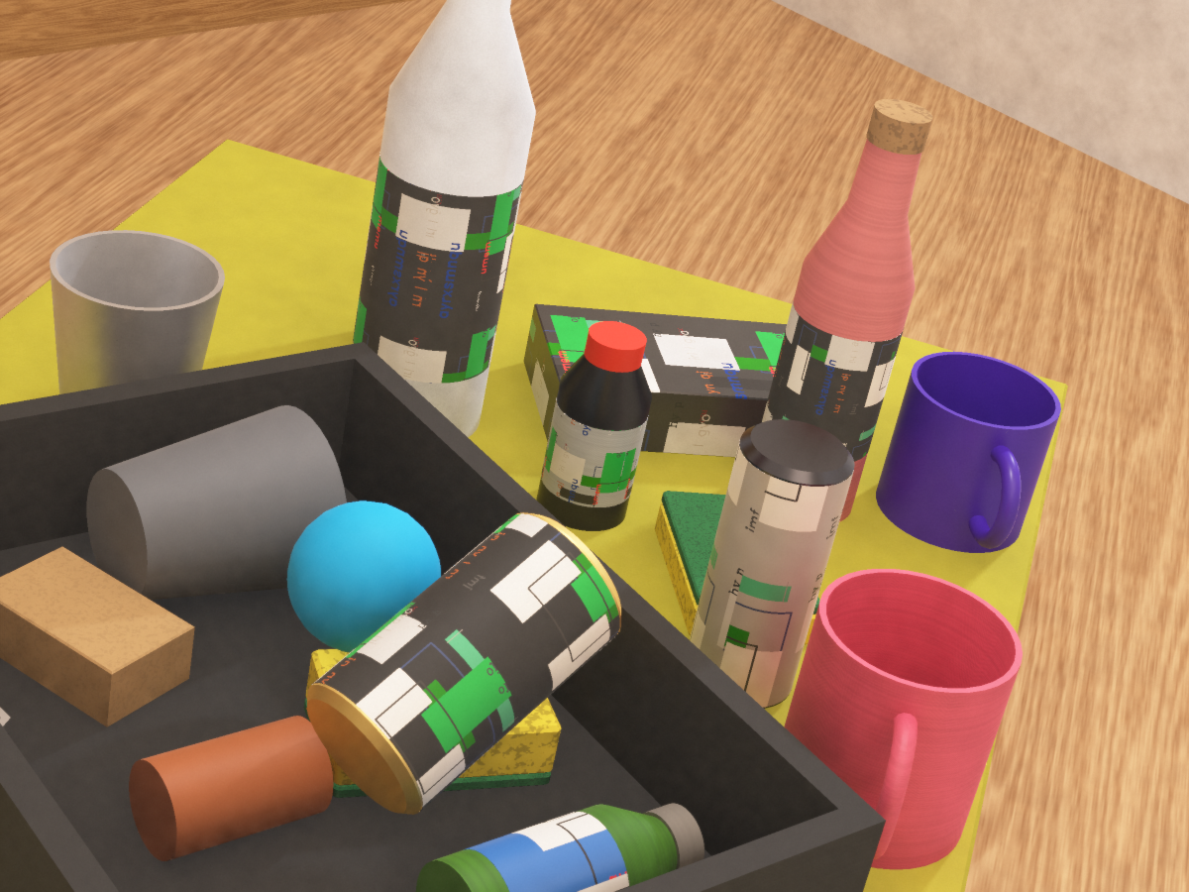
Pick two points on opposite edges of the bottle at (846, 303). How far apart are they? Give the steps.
Real size ≈ 5.8 cm
Edge pixels: (796, 290), (905, 320)
Size in the image = sqrt((905 - 796)^2 + (320 - 290)^2) = 113 px
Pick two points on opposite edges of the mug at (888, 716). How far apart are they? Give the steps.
Real size ≈ 8.7 cm
Edge pixels: (797, 684), (990, 752)
Size in the image = sqrt((990 - 797)^2 + (752 - 684)^2) = 205 px
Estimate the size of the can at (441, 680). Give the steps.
Real size ≈ 13.3 cm
Edge pixels: (342, 769), (589, 549)
Size in the image = sqrt((589 - 342)^2 + (769 - 549)^2) = 331 px
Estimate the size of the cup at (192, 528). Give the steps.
Real size ≈ 11.8 cm
Edge pixels: (96, 562), (340, 476)
Size in the image = sqrt((340 - 96)^2 + (562 - 476)^2) = 259 px
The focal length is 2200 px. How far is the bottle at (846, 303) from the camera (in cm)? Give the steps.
Depth = focal length * real size / size in the image = 2200 * 5.8 / 113 = 112.9 cm
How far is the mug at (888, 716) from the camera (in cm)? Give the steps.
Depth = focal length * real size / size in the image = 2200 * 8.7 / 205 = 93.4 cm
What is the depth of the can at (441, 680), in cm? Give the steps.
Depth = focal length * real size / size in the image = 2200 * 13.3 / 331 = 88.4 cm
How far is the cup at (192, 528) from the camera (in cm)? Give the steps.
Depth = focal length * real size / size in the image = 2200 * 11.8 / 259 = 100.2 cm
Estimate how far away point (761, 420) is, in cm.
123.4
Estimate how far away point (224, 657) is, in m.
0.998
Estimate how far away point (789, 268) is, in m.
3.396
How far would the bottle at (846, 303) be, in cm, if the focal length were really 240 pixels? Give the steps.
Depth = focal length * real size / size in the image = 240 * 5.8 / 113 = 12.3 cm
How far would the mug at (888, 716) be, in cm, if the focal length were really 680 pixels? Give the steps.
Depth = focal length * real size / size in the image = 680 * 8.7 / 205 = 28.9 cm
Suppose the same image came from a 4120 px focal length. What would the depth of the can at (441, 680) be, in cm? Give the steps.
Depth = focal length * real size / size in the image = 4120 * 13.3 / 331 = 165.5 cm
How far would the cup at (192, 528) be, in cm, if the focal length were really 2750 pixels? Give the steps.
Depth = focal length * real size / size in the image = 2750 * 11.8 / 259 = 125.3 cm
